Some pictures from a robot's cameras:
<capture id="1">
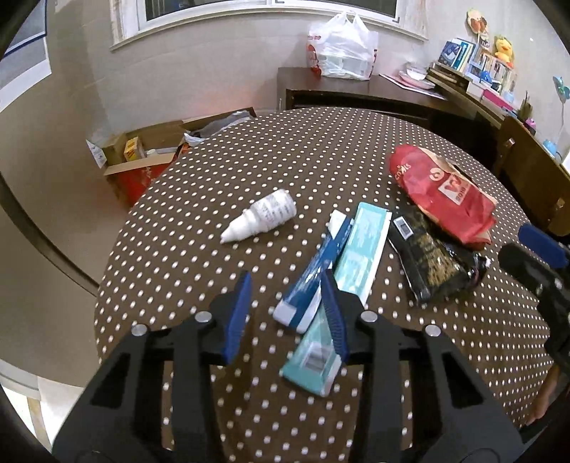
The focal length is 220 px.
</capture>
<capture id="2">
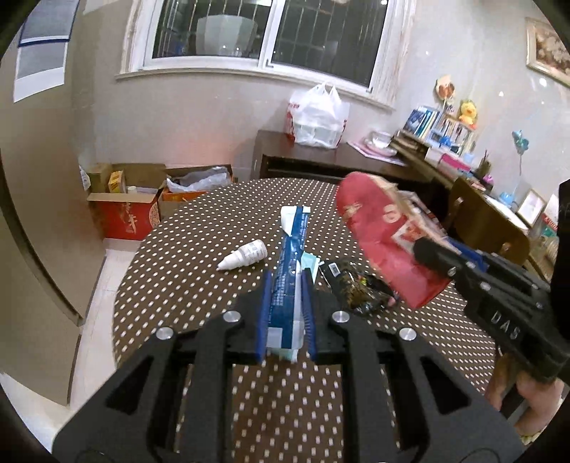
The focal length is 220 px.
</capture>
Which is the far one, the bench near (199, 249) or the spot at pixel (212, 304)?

bench near (199, 249)

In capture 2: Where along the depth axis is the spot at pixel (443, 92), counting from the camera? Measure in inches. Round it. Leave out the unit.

40

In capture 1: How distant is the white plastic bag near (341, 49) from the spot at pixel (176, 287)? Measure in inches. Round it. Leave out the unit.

36

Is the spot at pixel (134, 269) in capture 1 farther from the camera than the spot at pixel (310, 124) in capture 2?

No

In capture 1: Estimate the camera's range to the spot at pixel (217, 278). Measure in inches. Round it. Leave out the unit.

6

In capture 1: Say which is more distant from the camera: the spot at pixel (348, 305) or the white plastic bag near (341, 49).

white plastic bag near (341, 49)

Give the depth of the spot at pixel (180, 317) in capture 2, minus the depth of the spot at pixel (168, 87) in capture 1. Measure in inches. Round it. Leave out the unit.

-25

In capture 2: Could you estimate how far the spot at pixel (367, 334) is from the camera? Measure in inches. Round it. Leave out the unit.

3

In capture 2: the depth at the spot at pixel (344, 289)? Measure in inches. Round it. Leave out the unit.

9

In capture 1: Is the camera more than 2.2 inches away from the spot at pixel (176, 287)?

Yes

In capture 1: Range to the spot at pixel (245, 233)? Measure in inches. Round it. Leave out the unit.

6

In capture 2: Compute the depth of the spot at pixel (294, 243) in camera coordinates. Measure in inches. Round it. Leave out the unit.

5

